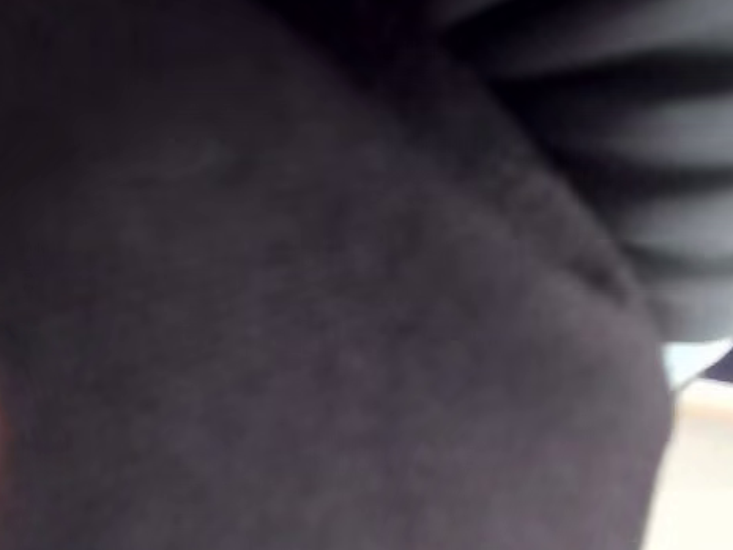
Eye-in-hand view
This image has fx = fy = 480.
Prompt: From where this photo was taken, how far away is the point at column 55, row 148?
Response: 68 mm

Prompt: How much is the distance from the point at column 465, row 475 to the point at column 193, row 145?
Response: 62 mm

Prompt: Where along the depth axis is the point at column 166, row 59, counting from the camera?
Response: 74 mm

